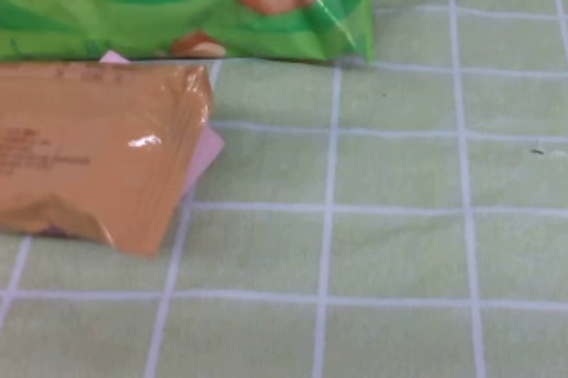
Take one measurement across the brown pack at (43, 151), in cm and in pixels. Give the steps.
Actual size ≈ 5.4 cm
Edge pixels: (42, 230), (45, 63)
Apparent size = √((45 − 42)² + (230 − 63)²) = 167 px
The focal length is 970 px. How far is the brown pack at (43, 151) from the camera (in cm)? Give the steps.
Distance from the camera = focal length × actual size / apparent size = 970 × 5.4 / 167 = 31.4 cm
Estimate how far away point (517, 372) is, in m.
0.29
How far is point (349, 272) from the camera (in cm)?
31.4
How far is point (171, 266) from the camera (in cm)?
31.3
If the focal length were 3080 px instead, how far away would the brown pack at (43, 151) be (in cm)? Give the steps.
Distance from the camera = focal length × actual size / apparent size = 3080 × 5.4 / 167 = 99.6 cm
